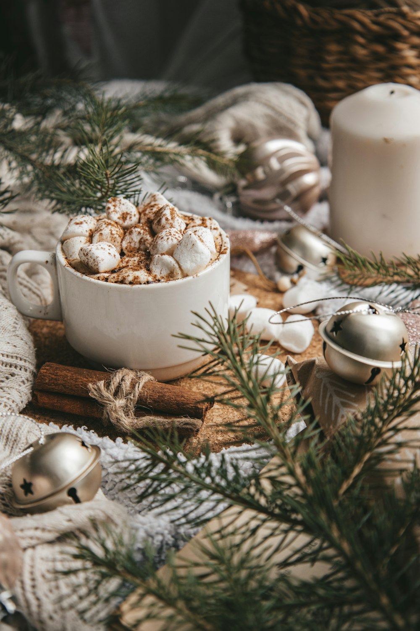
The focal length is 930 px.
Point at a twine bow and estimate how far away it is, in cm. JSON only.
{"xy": [126, 402], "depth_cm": 46.9}
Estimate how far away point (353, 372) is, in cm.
44.4
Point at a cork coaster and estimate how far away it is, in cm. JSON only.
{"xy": [214, 418], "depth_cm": 49.3}
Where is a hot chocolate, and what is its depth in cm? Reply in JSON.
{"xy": [142, 243], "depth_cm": 50.1}
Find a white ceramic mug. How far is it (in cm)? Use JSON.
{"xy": [128, 311], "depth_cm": 47.2}
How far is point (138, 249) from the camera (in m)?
0.502
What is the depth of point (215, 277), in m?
0.485
